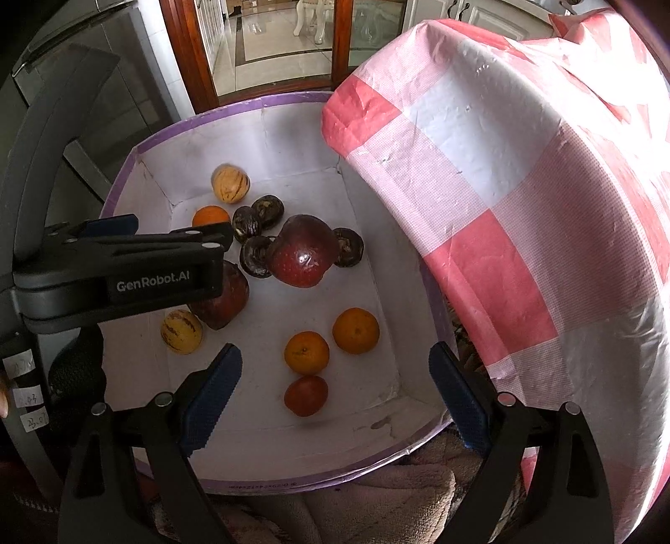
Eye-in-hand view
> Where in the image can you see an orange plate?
Not in view.
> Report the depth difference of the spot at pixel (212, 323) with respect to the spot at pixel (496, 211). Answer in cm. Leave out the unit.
13.6
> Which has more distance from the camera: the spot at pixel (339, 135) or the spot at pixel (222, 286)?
spot at pixel (339, 135)
